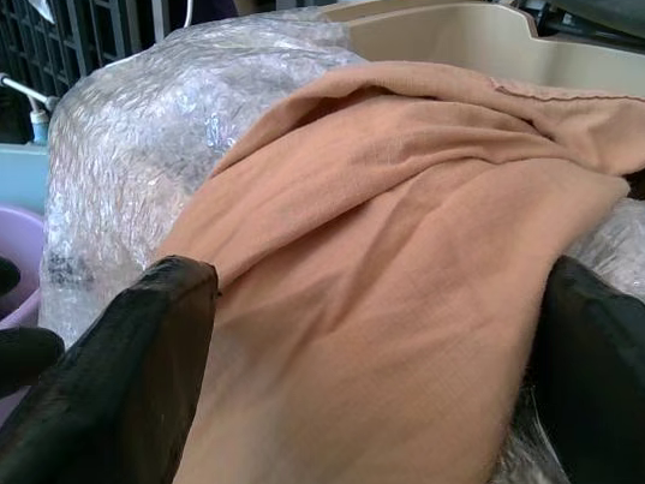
Let me know the depth of the spot at (79, 133).
The depth is 21.2 cm.
What depth would a depth sensor at the camera report for the spot at (181, 393)?
Looks like 8.0 cm.
The spot at (165, 18) is how far from the spot at (181, 393)?
Roughly 114.0 cm in a straight line.
Please tell me the depth of the spot at (494, 257) as seen from the camera.
It's roughly 9.3 cm from the lens.
The spot at (269, 407) and the spot at (608, 346): distance?
Best guess: 6.2 cm.
Which is further into the scene, the spot at (269, 407) or the spot at (165, 18)?
It would be the spot at (165, 18).
Can you tell how far the spot at (537, 109) is from the camera?
13.8 cm or so.
